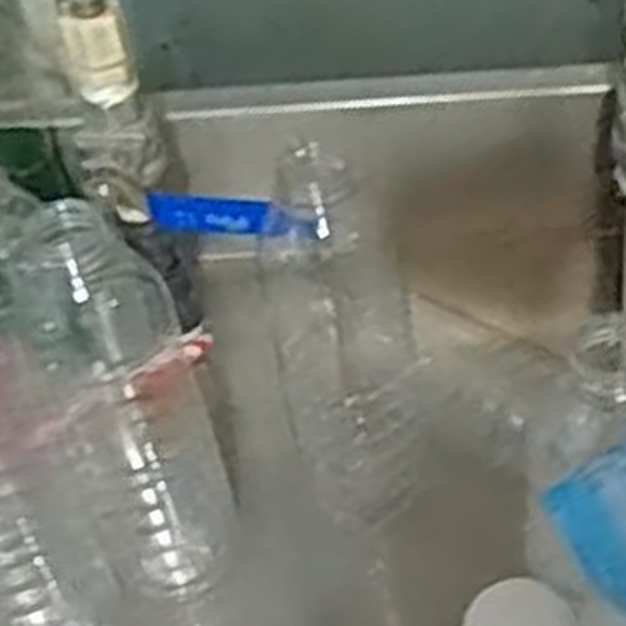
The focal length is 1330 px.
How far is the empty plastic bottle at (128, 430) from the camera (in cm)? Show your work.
Edge pixels: (53, 200), (209, 586)
Real size ≈ 18.2 cm
Apparent size = √((209 − 53)² + (586 − 200)²) = 416 px
Distance = focal length × real size / apparent size = 1330 × 18.2 / 416 = 58.2 cm
